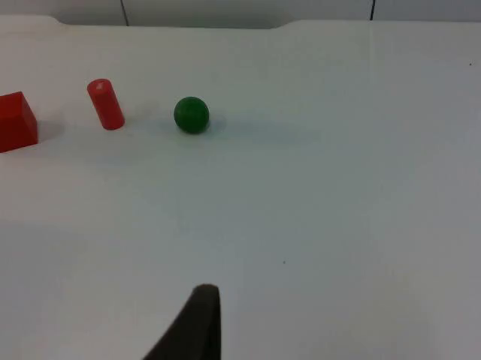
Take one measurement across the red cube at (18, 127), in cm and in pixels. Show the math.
Physical span ≈ 6.7 cm
Opposite edges: (18, 92), (18, 148)
Span in pixels = 148 - 92 = 56 px
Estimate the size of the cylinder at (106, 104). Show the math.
Physical span ≈ 6.5 cm
Opposite edges: (96, 79), (116, 128)
Span in pixels = √((116 - 96)² + (128 - 79)²) = 53 px
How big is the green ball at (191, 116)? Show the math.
Physical span ≈ 4.4 cm
Opposite edges: (191, 97), (191, 133)
Span in pixels = 133 - 97 = 36 px
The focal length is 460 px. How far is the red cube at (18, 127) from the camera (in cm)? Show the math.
Distance from the camera = focal length · physical span / span in pixels = 460 · 6.7 / 56 = 55.0 cm
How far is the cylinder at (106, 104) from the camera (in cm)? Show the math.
Distance from the camera = focal length · physical span / span in pixels = 460 · 6.5 / 53 = 56.4 cm
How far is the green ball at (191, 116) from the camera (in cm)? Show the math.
Distance from the camera = focal length · physical span / span in pixels = 460 · 4.4 / 36 = 56.2 cm
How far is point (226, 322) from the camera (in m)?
0.41
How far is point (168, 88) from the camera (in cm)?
64.3
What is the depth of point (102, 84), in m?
0.55
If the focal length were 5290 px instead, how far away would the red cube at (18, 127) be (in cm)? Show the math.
Distance from the camera = focal length · physical span / span in pixels = 5290 · 6.7 / 56 = 632.9 cm
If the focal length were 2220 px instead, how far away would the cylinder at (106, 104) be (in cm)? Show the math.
Distance from the camera = focal length · physical span / span in pixels = 2220 · 6.5 / 53 = 272.3 cm
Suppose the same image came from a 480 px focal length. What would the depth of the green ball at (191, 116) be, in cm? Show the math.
Distance from the camera = focal length · physical span / span in pixels = 480 · 4.4 / 36 = 58.7 cm
